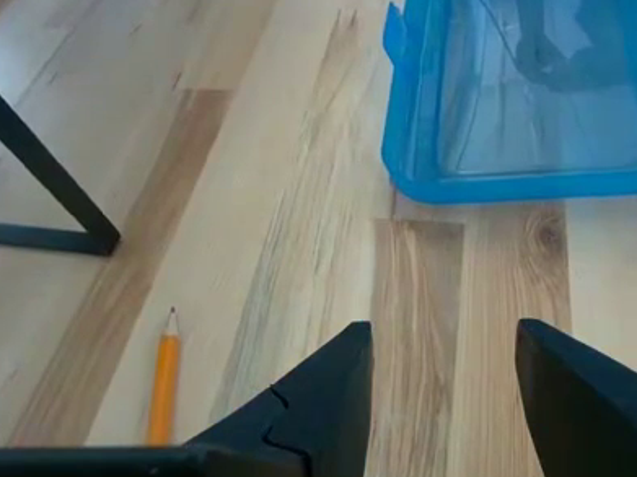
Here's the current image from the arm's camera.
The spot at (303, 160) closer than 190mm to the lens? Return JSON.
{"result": false}
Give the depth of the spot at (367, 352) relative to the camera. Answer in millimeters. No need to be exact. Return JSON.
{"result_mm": 91}
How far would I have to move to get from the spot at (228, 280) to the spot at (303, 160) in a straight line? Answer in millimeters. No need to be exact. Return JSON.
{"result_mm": 73}
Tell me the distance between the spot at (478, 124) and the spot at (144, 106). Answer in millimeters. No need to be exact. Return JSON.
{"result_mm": 185}
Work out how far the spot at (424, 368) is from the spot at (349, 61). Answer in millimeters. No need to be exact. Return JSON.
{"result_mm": 190}
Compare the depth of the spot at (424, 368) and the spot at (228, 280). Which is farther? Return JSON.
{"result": "spot at (228, 280)"}
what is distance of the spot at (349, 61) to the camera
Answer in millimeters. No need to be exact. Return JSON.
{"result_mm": 308}
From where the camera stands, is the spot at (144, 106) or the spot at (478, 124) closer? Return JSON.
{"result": "spot at (478, 124)"}
